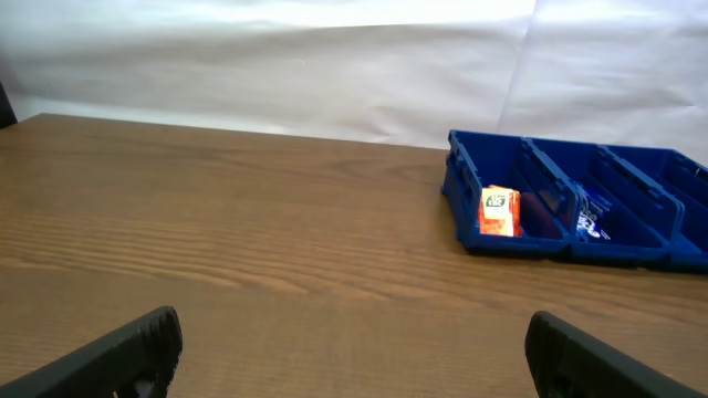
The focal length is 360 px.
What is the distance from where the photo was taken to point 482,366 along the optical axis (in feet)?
0.89

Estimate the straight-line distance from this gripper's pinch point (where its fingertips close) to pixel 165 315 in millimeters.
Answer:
48

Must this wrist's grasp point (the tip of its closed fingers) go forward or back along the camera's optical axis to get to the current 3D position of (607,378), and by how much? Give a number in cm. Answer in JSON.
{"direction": "back", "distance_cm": 3.3}

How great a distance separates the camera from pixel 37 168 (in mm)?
469

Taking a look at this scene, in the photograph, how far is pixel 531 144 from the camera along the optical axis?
433 millimetres

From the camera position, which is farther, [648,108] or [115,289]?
[648,108]

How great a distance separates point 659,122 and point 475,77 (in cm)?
30.0

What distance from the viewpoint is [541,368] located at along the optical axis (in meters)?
0.08

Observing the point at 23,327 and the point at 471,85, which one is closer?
the point at 23,327

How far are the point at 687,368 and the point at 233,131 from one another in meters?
0.62

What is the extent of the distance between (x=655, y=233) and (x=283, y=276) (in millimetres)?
372

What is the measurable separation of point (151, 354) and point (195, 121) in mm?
587

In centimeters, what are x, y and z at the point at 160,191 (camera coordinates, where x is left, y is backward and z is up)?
(23.0, -44.3, 1.0)

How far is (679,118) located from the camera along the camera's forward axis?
0.54 m

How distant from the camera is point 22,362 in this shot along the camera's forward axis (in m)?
0.25

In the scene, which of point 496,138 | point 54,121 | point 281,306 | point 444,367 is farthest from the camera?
point 54,121

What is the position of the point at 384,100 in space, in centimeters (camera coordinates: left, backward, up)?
(-6.0, -56.0, 15.6)

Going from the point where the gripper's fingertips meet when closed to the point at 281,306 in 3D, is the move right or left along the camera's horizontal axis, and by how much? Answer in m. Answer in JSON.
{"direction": "left", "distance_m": 0.055}

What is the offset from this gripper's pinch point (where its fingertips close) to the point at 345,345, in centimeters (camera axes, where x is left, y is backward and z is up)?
(0.1, -18.1, -7.7)

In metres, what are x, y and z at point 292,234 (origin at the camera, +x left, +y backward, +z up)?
(0.058, -0.391, -0.038)

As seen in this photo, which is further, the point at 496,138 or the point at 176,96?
the point at 176,96

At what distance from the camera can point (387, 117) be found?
0.57 metres

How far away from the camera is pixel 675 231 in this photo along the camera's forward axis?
0.34 meters

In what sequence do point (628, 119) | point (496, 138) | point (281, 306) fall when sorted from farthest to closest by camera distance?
1. point (628, 119)
2. point (496, 138)
3. point (281, 306)

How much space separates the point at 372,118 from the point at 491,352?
1.295 feet

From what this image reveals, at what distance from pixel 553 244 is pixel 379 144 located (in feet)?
1.06

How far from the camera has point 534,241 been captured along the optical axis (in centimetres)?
35.7
